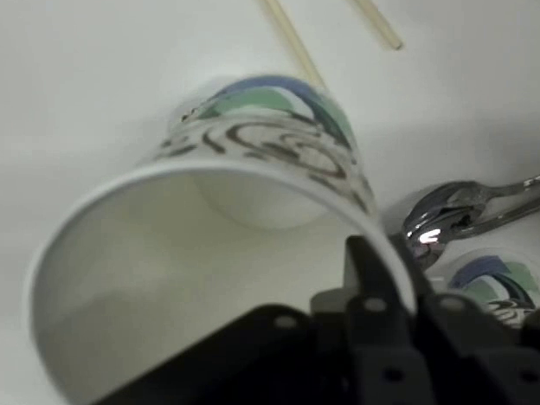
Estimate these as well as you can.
Between the spot at pixel (242, 334) and the spot at pixel (11, 85), which is further from where the shot was taken?
The spot at pixel (11, 85).

Tell me how far into the scene the spot at pixel (379, 315) sits, measured from the camera. In centimetres, please.
Around 12.4 centimeters.

What distance is the spot at pixel (505, 158) from the camera at? In centimetres, please.
Around 37.0 centimeters.

I'd like the distance from the camera to the spot at pixel (309, 75). In centimetres, please.
Around 36.1 centimeters.

I need to know which is nearer the camera, the spot at pixel (14, 295) or the spot at pixel (513, 37).
The spot at pixel (513, 37).

How far are the spot at pixel (513, 37) and the spot at pixel (309, 75) from each other? In centimetres, please.
Around 10.8 centimeters.

